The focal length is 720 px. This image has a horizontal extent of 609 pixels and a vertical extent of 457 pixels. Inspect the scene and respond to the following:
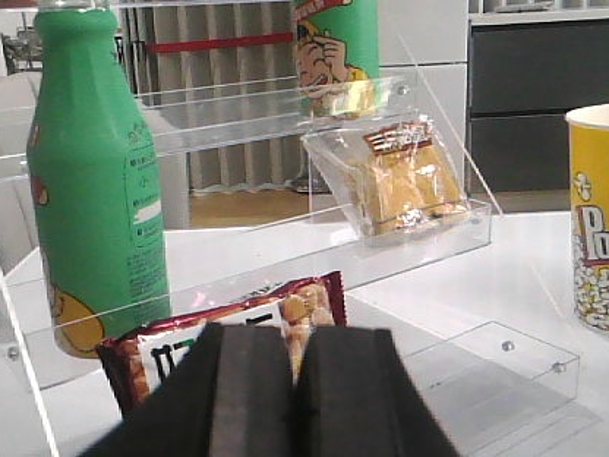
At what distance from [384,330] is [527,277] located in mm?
654

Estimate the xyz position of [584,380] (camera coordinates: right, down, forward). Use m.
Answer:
(0.207, 0.112, 0.538)

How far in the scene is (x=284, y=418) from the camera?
0.308ft

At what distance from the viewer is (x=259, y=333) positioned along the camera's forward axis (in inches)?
4.54

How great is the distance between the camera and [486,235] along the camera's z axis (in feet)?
1.77

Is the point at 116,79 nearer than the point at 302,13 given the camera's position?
Yes

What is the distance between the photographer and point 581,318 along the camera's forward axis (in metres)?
0.63

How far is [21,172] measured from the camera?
0.42 meters

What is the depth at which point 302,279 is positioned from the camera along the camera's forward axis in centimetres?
41.4

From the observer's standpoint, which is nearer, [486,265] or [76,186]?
[76,186]

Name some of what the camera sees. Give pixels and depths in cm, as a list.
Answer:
- maroon-edged cracker bag (297,309): 39.4 cm
- green bottle (94,188): 35.9 cm
- bread (407,175): 51.3 cm

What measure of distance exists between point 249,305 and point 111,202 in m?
0.09

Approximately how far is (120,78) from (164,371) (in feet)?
0.49

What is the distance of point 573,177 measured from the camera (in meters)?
0.60

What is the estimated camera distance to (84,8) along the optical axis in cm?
34.8

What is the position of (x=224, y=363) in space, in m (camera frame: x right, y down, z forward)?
(-0.011, 0.019, 0.104)

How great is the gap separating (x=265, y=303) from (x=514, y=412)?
0.22 meters

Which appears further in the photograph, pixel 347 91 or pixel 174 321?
pixel 347 91
